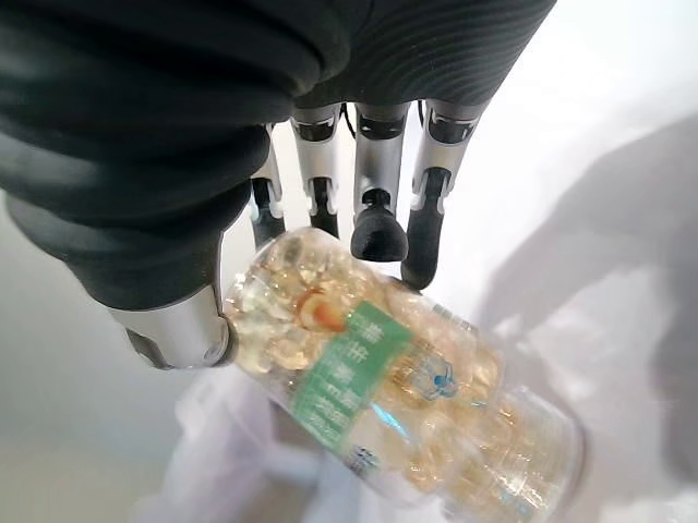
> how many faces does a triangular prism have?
five
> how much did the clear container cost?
i can't tell its price from a photo.
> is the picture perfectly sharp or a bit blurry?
a bit blurry
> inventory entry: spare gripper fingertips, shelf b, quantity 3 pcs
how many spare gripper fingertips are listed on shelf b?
3 pcs
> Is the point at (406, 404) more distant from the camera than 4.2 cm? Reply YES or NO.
YES
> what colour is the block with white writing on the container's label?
it's green.
